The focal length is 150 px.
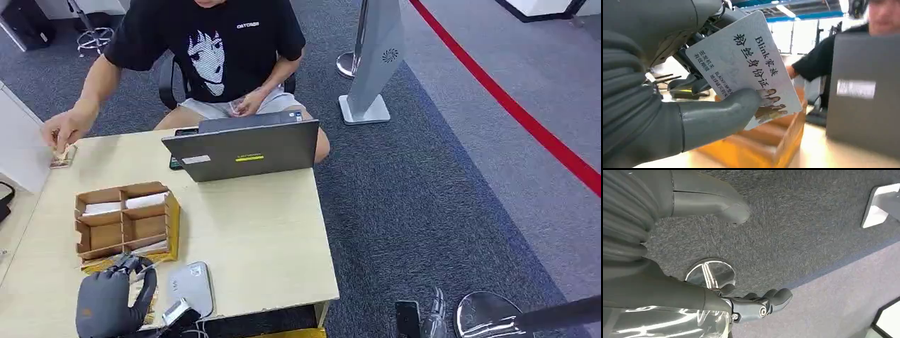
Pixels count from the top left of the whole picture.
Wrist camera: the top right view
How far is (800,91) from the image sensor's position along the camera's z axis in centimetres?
33.8

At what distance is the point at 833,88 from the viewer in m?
0.361

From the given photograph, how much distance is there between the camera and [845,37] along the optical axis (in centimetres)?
32.5

